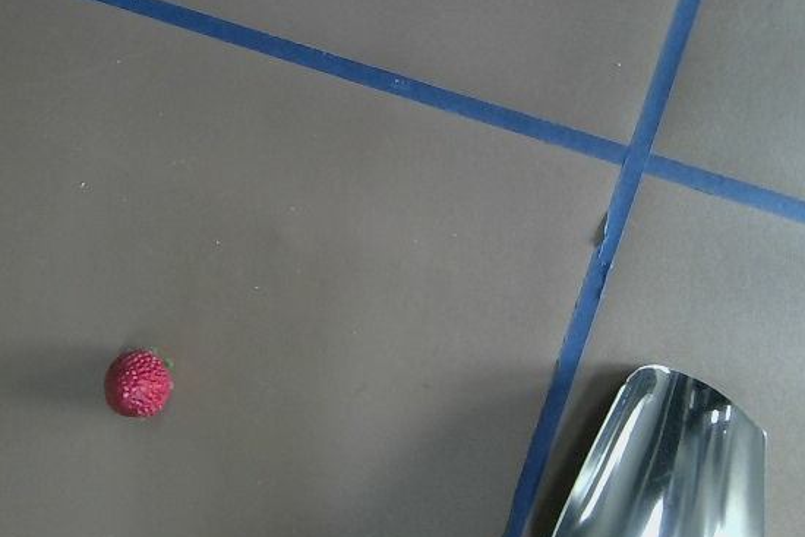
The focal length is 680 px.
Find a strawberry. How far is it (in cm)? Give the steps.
Pixel: (136, 385)
Edges: (128, 415), (149, 351)
Size in the image = √((149 - 128)² + (415 - 351)²) = 67 px
True size ≈ 3.1 cm
Depth = focal length · true size / size in the image = 680 · 3.1 / 67 = 31.5 cm
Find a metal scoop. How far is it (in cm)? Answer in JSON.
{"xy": [653, 485], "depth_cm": 31.5}
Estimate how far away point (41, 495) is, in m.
0.344
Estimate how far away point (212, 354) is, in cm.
33.8
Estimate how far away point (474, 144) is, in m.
0.331
